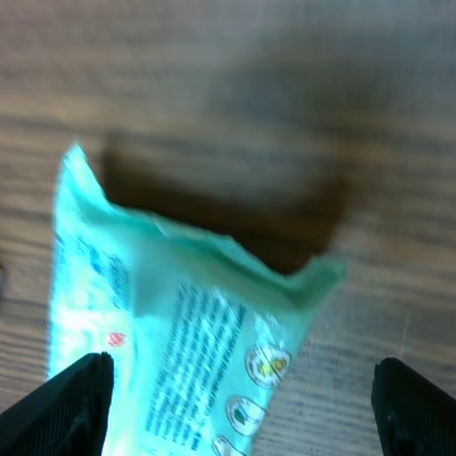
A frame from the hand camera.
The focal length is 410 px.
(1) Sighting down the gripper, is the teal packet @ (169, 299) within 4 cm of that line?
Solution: Yep
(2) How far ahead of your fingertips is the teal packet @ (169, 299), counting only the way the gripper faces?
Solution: 12 mm
